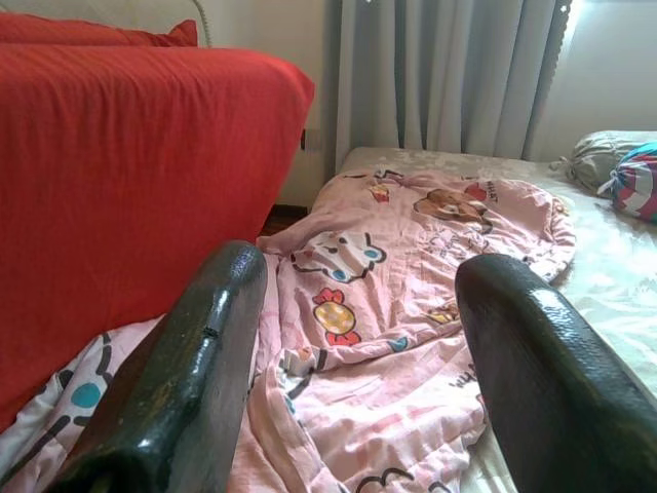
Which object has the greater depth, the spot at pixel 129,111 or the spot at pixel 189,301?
The spot at pixel 129,111.
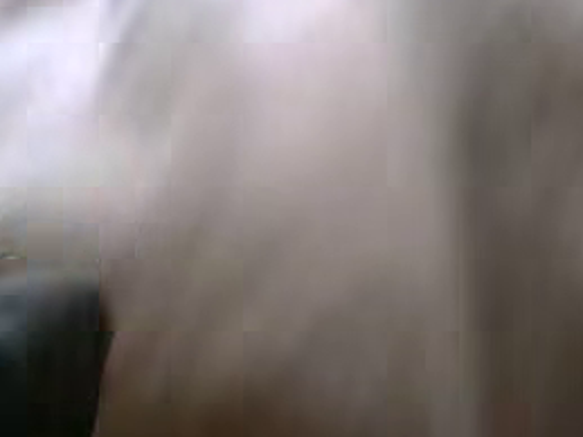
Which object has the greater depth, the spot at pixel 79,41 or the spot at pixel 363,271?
The spot at pixel 79,41.
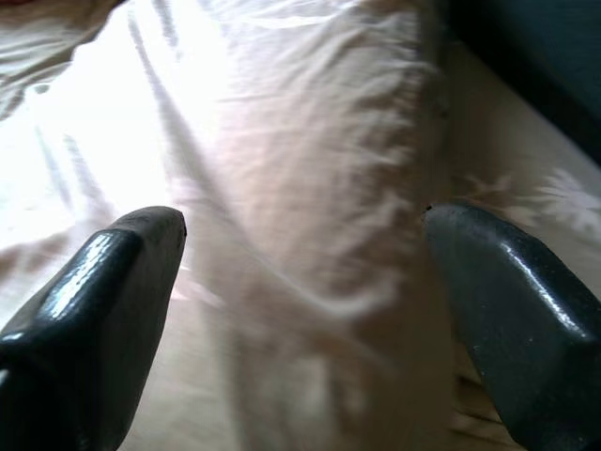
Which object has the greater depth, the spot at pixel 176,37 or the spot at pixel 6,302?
The spot at pixel 176,37.
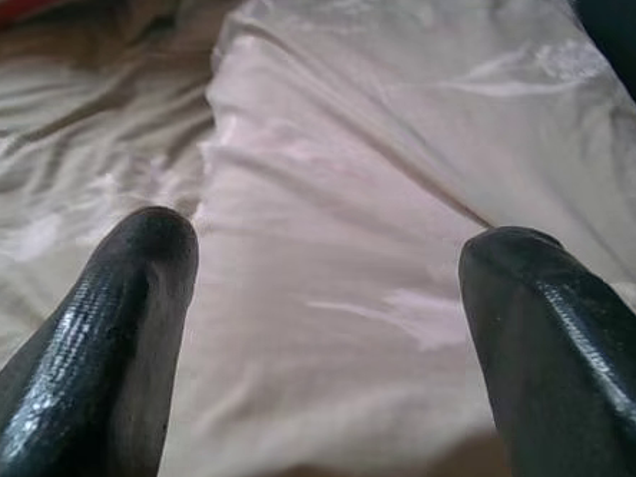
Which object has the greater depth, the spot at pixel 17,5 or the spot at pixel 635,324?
The spot at pixel 17,5.
